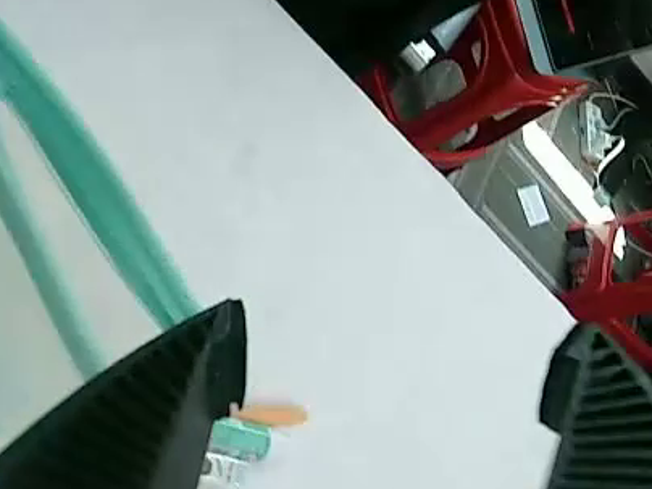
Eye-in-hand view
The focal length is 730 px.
Query: From the camera's point of view, which is nearer: the surface at (178,133) or the surface at (620,454)?
Result: The surface at (620,454)
Query: What is the distance between the camera and the surface at (118,328)? Report lengths in millimetres.
Result: 375 mm
Query: From where the camera sits, does the surface at (360,10) lie nearer than the surface at (510,260)?
Result: No
Query: distance from camera to the surface at (599,278)? Report lengths in millimetres.
Result: 1825 mm
Query: How far from the camera would you say the surface at (273,328) is? Report lengths in millimetres.
Result: 435 mm
